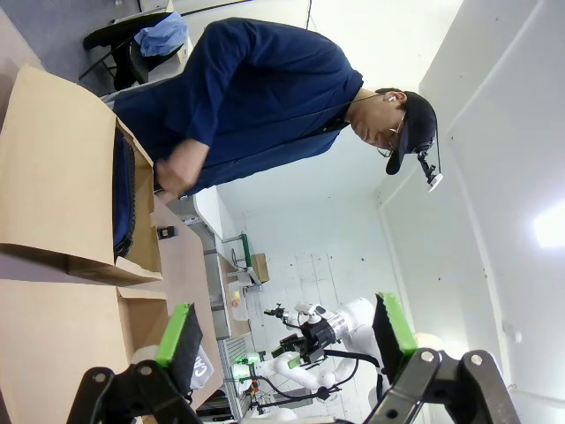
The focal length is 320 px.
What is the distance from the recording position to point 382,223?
11.871ft

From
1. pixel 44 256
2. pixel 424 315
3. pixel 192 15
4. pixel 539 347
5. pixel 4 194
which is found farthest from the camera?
pixel 424 315

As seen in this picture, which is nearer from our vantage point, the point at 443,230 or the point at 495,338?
the point at 495,338

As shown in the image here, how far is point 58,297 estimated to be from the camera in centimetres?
27.1

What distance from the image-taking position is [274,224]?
3.677 metres

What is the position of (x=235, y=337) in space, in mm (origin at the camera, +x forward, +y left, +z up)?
(2183, 338, -871)

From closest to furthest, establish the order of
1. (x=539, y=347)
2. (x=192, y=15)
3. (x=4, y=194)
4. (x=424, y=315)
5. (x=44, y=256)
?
(x=4, y=194)
(x=44, y=256)
(x=539, y=347)
(x=192, y=15)
(x=424, y=315)

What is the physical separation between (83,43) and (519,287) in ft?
10.991

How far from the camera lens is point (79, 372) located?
0.855 ft

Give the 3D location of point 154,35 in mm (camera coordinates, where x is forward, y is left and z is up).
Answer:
(1570, 746, 1060)

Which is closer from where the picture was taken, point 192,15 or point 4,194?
point 4,194

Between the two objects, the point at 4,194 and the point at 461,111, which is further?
the point at 461,111

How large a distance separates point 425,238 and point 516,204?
1.213 m

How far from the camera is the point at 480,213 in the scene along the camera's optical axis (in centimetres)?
212.4

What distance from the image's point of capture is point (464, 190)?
7.465 feet

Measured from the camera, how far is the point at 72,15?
1448 millimetres

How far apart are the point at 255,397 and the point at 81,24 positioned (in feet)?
10.164

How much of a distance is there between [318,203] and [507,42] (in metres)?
2.675

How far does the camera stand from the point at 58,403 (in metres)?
0.215

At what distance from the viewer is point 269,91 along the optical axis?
27.71 inches

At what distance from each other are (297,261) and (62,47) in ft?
9.698

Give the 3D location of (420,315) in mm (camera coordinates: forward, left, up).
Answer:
(3013, -1437, -1027)

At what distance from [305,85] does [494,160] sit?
1.902m
